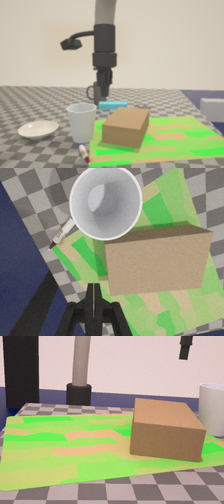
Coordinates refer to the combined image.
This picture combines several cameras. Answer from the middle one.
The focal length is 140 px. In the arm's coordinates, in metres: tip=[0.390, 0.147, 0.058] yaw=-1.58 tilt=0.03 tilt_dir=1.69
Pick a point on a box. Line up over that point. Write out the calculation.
Box: pixel (157, 260)
Where the gripper would land: (95, 244)
Offset right in the picture ≈ 0.116 m
Offset up in the picture ≈ -0.008 m
Picture right, in the arm's axes = (cos(yaw), sin(yaw)) = (cos(-1.58), sin(-1.58)) = (-0.009, -1.000)
Picture up, in the arm's axes = (-sin(yaw), cos(yaw)) = (1.000, -0.009)
Move = offset right × picture right + offset up × picture up = 0.116 × (-0.009, -1.000) + (-0.008) × (1.000, -0.009) = (-0.009, -0.116) m
Target = tip + move = (0.390, 0.147) + (-0.009, -0.116) = (0.381, 0.031) m
Distance to move = √((-0.009)² + (-0.116)²) = 0.116 m
Lined up before the move (within 0.02 m)? 0.116 ≥ 0.02, so no
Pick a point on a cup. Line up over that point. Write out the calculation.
Cup: pixel (105, 202)
Where the gripper would land: (95, 244)
Offset right in the picture ≈ 0.018 m
Offset up in the picture ≈ 0.087 m
Picture right, in the arm's axes = (cos(yaw), sin(yaw)) = (cos(-1.58), sin(-1.58)) = (-0.009, -1.000)
Picture up, in the arm's axes = (-sin(yaw), cos(yaw)) = (1.000, -0.009)
Move = offset right × picture right + offset up × picture up = 0.018 × (-0.009, -1.000) + 0.087 × (1.000, -0.009) = (0.087, -0.019) m
Target = tip + move = (0.390, 0.147) + (0.087, -0.019) = (0.477, 0.128) m
Distance to move = √(0.087² + (-0.019)²) = 0.089 m
Lined up before the move (within 0.02 m)? 0.089 ≥ 0.02, so no
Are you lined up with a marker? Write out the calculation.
Marker: pixel (62, 233)
Where the gripper would land: (95, 244)
Offset right in the picture ≈ -0.068 m
Offset up in the picture ≈ 0.028 m
Picture right, in the arm's axes = (cos(yaw), sin(yaw)) = (cos(-1.58), sin(-1.58)) = (-0.009, -1.000)
Picture up, in the arm's axes = (-sin(yaw), cos(yaw)) = (1.000, -0.009)
Move = offset right × picture right + offset up × picture up = -0.068 × (-0.009, -1.000) + 0.028 × (1.000, -0.009) = (0.029, 0.068) m
Target = tip + move = (0.390, 0.147) + (0.029, 0.068) = (0.419, 0.215) m
Distance to move = √(0.029² + 0.068²) = 0.074 m
Lined up (within 0.02 m)? 0.074 ≥ 0.02, so no
